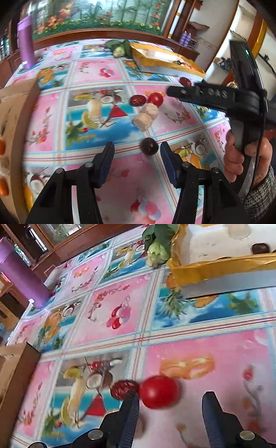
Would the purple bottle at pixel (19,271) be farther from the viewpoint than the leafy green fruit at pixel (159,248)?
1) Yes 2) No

1) Yes

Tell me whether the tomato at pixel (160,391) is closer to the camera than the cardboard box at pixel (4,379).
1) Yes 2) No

1) Yes

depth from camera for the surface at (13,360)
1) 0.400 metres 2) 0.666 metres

1) 0.400 metres

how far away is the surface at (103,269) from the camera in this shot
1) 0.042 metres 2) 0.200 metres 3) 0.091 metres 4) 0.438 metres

4) 0.438 metres

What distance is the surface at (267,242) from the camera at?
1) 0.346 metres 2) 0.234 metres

2) 0.234 metres

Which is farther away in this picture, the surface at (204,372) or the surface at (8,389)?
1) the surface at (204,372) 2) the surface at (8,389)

2) the surface at (8,389)

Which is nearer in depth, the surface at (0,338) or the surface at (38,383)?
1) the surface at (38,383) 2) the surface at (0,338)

1) the surface at (38,383)

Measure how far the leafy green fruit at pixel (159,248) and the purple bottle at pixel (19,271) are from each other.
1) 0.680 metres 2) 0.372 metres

2) 0.372 metres

